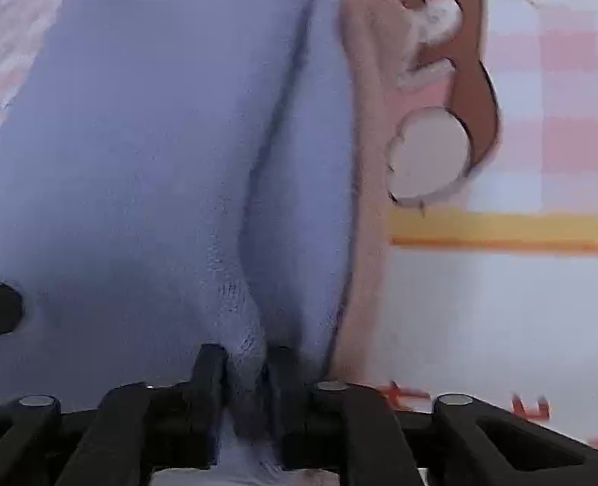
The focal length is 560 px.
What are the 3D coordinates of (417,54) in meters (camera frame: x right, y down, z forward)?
(0.055, -0.084, 0.242)

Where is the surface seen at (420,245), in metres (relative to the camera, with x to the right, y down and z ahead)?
(0.042, 0.001, 0.191)

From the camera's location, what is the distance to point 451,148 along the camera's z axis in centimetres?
20.7

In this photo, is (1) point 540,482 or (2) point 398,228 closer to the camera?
(1) point 540,482

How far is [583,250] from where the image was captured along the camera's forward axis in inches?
6.53

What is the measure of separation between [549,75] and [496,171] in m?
0.053

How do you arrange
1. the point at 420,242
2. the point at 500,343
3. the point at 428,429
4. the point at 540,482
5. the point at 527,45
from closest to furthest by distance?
1. the point at 540,482
2. the point at 428,429
3. the point at 500,343
4. the point at 420,242
5. the point at 527,45

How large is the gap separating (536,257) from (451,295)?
31mm

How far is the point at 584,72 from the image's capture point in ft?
0.659

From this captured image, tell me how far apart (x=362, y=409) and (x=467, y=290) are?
9.5cm

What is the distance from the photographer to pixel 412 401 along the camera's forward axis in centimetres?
16.3

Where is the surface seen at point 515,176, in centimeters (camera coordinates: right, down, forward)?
(7.7, -2.3, 19.0)

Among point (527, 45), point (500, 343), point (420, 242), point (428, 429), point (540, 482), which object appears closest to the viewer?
point (540, 482)

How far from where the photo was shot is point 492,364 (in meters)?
0.160

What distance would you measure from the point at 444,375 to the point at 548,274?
0.150ft

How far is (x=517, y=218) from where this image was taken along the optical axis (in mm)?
182

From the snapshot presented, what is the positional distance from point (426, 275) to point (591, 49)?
12.3 centimetres

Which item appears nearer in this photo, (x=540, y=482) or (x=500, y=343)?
(x=540, y=482)

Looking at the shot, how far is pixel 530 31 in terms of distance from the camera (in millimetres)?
223

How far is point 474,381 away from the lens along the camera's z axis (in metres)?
0.159

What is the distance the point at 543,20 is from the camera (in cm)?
22.4

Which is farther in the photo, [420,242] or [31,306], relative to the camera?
[420,242]

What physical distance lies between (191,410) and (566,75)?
19.4 cm
